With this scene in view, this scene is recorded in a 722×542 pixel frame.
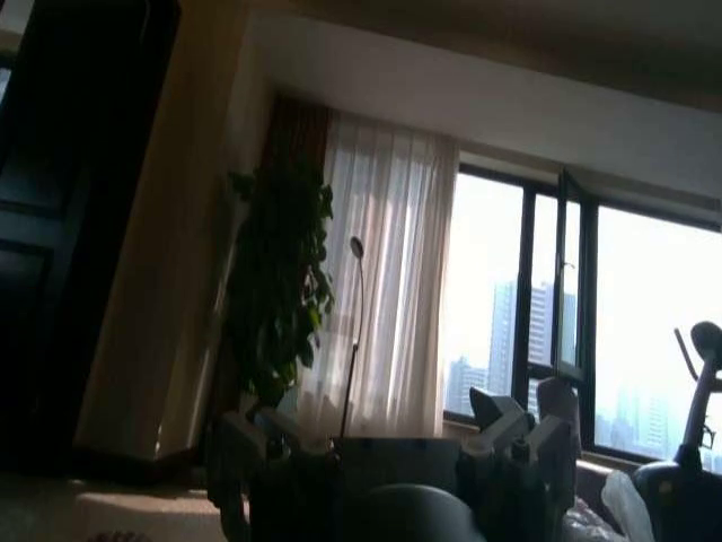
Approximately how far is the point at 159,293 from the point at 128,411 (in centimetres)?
49.6

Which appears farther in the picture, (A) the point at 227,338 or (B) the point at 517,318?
(B) the point at 517,318

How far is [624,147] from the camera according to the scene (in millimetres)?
2883

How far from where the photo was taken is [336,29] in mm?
2446

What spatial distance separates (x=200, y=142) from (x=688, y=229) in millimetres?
4427

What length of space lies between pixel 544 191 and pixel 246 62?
9.370ft

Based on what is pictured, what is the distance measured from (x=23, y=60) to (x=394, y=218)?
257.9cm

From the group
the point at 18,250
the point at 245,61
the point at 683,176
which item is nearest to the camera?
the point at 18,250

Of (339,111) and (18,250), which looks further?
(339,111)

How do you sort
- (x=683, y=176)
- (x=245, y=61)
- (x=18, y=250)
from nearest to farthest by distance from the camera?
(x=18, y=250), (x=245, y=61), (x=683, y=176)

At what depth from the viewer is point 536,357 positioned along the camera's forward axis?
328.9 centimetres

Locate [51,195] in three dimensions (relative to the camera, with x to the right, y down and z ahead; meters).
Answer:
(-1.706, -0.330, 1.988)

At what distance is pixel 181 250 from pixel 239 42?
1072 millimetres

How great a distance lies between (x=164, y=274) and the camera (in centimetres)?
208.2

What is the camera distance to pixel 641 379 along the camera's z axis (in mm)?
3267

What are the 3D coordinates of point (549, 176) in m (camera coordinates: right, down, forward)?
(1.783, -0.717, 3.478)

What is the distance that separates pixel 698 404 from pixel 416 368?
1.832 m

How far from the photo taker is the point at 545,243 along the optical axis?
3.507 m

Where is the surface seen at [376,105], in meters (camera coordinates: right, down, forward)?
(0.105, -1.102, 3.136)

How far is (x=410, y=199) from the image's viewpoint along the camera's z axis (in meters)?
3.284

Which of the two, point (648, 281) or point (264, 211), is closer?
point (264, 211)

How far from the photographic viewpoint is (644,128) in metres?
2.645

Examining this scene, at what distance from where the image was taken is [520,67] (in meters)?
2.403
